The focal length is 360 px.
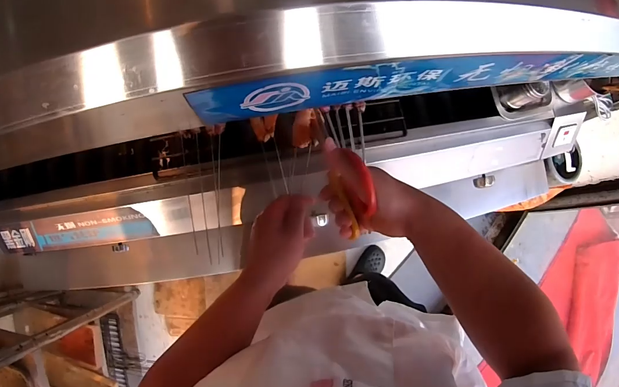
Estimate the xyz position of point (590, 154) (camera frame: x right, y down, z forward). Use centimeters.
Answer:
(113.8, -12.8, 110.9)

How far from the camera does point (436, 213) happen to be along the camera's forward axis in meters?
0.373

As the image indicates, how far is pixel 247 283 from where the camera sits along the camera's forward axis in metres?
0.436

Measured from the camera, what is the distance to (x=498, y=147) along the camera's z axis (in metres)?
0.669

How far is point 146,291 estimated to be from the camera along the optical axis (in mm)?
1467

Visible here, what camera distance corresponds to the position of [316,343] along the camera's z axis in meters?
0.373

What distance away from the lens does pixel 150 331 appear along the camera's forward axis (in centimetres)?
148.8

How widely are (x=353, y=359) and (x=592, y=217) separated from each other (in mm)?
2387

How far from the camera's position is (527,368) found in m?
0.305

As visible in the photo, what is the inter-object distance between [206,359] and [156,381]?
3.02 inches

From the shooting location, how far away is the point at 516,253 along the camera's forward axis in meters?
1.696

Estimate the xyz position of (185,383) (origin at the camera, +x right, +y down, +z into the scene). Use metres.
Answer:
(-0.150, 0.237, 0.376)

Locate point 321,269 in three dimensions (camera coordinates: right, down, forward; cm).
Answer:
(5.0, 32.2, 149.6)

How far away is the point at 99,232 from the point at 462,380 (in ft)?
2.081

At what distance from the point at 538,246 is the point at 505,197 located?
1.204 metres

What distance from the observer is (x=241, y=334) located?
0.420 meters
